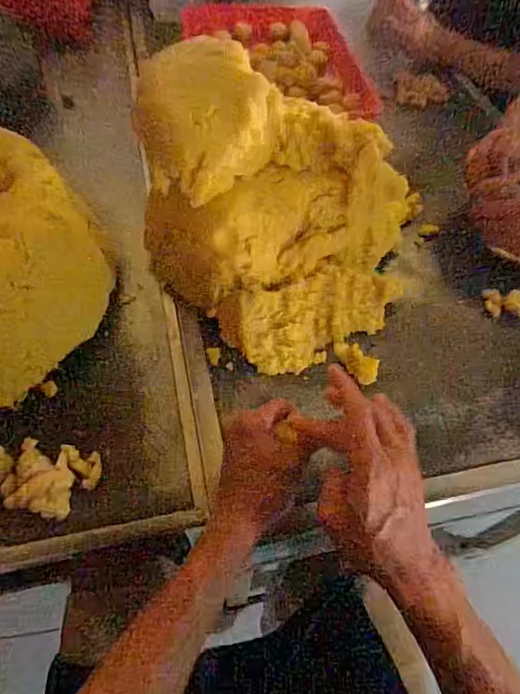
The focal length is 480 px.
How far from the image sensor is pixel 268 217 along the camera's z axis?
50.7cm

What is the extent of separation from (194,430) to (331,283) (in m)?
0.22

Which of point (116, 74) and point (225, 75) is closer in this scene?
point (225, 75)

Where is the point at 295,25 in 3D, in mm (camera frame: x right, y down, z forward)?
(69, -631, 950)

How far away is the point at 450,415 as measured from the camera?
1.655 ft

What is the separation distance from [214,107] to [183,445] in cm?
32.5

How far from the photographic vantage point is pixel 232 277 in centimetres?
52.1

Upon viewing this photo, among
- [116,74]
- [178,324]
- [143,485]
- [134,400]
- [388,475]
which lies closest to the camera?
[388,475]

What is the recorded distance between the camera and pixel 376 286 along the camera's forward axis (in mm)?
568

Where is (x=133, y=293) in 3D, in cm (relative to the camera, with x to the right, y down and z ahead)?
(-15.5, -6.6, 59.2)

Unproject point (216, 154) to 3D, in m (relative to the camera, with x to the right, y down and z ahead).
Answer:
(-0.040, -0.177, 0.445)

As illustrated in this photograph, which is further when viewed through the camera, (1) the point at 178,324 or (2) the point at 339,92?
(2) the point at 339,92

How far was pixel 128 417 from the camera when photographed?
1.622ft

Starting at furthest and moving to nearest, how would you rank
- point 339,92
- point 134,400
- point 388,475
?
point 339,92 → point 134,400 → point 388,475

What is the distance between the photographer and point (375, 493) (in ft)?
1.14

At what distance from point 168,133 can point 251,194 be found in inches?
3.82

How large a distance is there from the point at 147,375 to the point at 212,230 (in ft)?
0.55

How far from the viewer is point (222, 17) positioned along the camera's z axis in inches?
37.96

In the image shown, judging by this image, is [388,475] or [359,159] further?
[359,159]

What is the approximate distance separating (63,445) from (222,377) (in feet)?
0.56

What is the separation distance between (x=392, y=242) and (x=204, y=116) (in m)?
0.29

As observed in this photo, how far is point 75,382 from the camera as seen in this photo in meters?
0.51

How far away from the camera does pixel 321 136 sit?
522 mm
